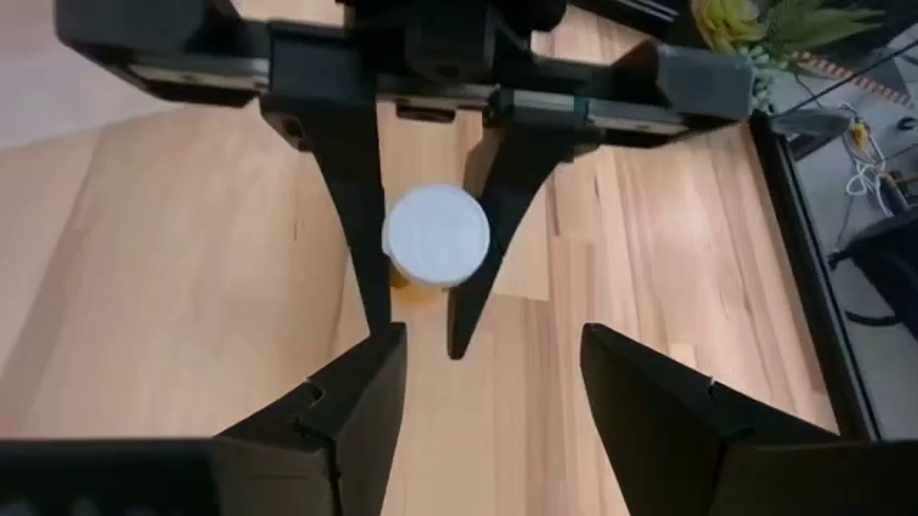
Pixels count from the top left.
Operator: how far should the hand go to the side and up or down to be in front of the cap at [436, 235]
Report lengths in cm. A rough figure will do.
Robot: Left: 2 cm, up: 2 cm
